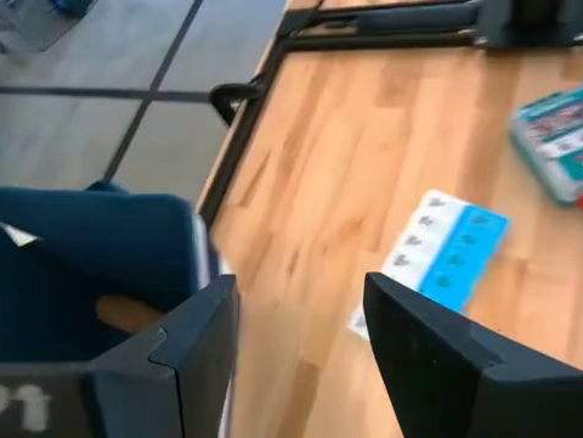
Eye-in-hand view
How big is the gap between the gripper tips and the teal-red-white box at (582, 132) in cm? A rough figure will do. About 45 cm
